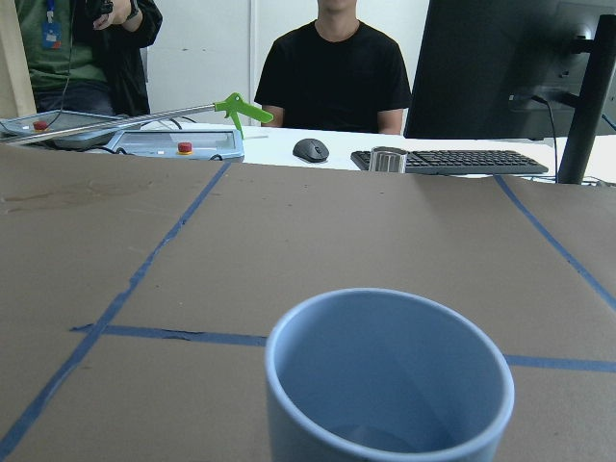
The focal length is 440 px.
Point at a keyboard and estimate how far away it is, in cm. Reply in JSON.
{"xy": [453, 162], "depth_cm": 102.8}
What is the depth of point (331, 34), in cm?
146.6
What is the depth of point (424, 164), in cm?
100.4
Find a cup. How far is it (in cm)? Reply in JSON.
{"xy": [389, 380], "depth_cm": 18.5}
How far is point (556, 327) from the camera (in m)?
0.34
